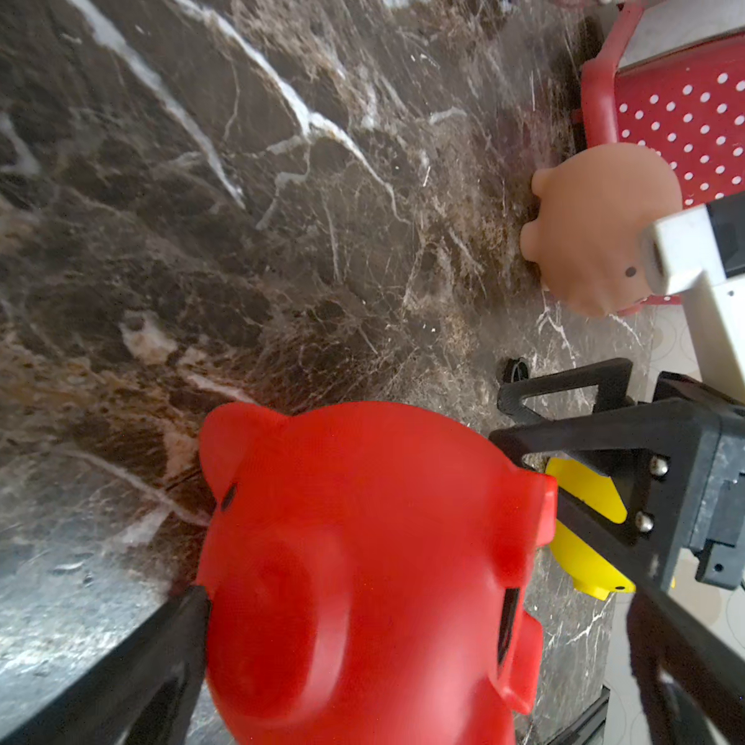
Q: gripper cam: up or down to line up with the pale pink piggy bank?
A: up
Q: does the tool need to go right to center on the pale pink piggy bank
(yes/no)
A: Yes.
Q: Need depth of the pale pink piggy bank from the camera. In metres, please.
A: 0.29
